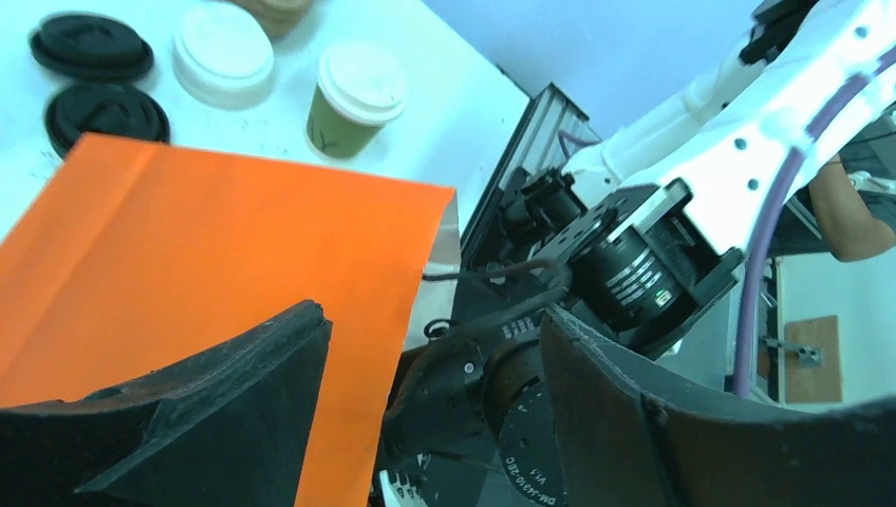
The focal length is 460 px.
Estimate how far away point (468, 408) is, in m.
0.235
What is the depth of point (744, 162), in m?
0.233
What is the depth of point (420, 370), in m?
0.243
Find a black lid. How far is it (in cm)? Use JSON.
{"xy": [91, 48], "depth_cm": 38.8}
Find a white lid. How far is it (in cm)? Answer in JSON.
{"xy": [362, 79], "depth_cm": 42.2}
